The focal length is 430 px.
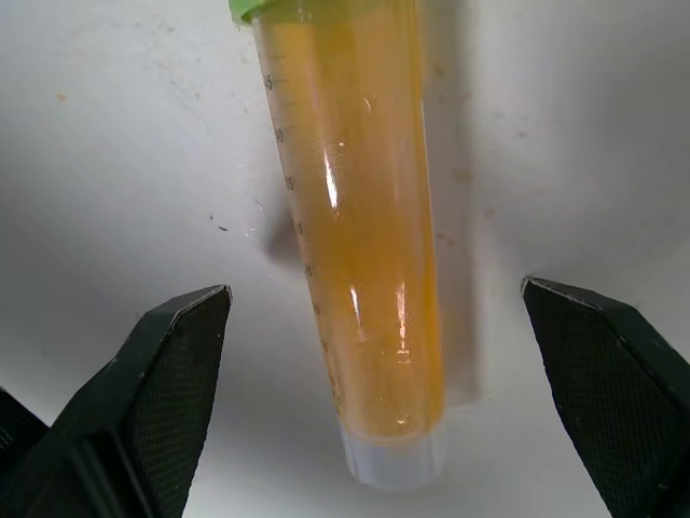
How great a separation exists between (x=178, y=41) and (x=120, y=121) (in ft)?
0.086

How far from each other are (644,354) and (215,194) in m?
0.097

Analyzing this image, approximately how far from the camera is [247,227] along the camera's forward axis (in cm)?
11.4

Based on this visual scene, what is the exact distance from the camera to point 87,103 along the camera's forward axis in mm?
107

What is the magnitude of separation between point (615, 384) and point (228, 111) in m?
0.097

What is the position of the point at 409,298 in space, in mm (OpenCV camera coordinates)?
(15, 8, 90)

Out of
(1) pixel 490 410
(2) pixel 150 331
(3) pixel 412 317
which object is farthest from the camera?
(1) pixel 490 410

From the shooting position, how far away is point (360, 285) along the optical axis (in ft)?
0.287

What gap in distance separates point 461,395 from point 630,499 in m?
0.057

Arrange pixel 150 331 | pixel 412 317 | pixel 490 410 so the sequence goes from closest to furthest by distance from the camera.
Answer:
1. pixel 150 331
2. pixel 412 317
3. pixel 490 410

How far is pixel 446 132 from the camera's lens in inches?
3.75

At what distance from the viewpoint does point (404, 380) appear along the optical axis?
0.097 meters

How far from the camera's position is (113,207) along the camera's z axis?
0.389 feet

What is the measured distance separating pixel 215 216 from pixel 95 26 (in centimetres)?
5.2

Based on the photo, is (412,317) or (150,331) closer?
(150,331)

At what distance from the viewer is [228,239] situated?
0.116 metres

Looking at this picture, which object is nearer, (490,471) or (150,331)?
(150,331)

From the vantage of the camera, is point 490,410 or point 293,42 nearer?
point 293,42

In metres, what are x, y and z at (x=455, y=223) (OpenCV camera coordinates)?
(0.028, -0.008, 0.103)

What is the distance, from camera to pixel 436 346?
3.94 inches

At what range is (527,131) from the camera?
0.091 meters

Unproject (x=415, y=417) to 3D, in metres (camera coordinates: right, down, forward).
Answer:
(0.018, 0.038, 0.102)
